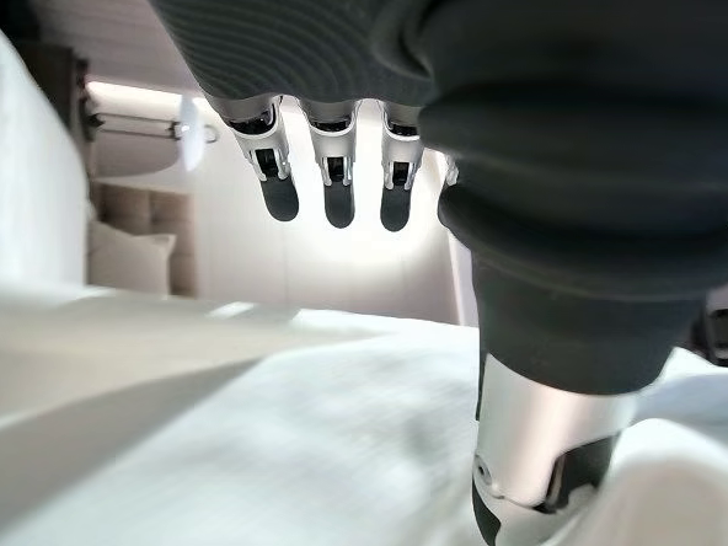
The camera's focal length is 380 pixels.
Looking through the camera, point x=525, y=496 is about 7 cm away.
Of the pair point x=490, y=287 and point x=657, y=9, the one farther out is point x=490, y=287.
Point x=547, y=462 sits 7 cm from the camera.
